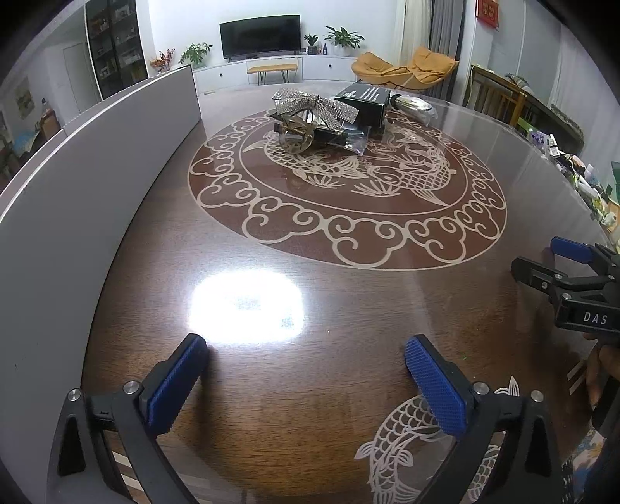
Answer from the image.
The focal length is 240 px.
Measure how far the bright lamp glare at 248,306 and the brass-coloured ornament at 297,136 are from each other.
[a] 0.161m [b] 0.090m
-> [a] 0.161m
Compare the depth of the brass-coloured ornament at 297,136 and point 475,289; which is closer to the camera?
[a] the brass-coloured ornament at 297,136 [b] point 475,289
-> [b] point 475,289
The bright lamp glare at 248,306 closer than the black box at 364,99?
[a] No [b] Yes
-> [b] Yes
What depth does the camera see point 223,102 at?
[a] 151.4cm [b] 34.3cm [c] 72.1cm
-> [b] 34.3cm
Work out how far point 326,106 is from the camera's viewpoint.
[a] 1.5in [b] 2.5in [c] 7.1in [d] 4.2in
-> [c] 7.1in
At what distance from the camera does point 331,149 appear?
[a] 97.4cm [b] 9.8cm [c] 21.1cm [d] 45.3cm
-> [c] 21.1cm
